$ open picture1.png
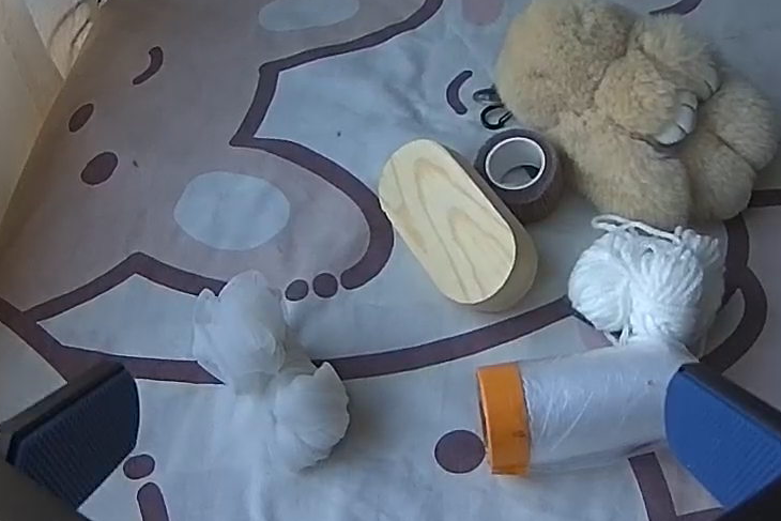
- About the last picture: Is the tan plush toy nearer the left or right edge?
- Right
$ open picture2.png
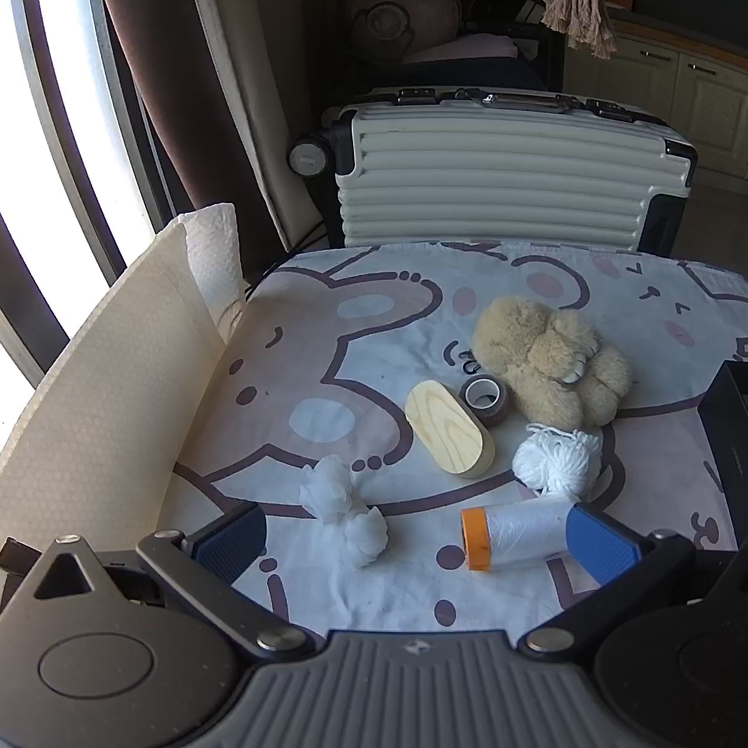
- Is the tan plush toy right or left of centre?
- Right
